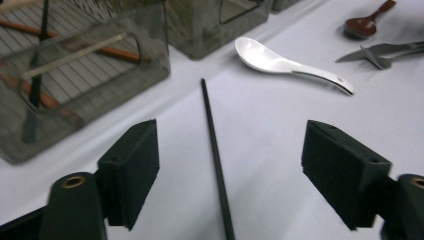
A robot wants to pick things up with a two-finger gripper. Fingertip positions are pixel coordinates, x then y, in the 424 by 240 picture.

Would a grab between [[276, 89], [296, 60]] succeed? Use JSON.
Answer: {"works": true}

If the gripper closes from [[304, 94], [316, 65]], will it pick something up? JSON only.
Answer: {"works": true}

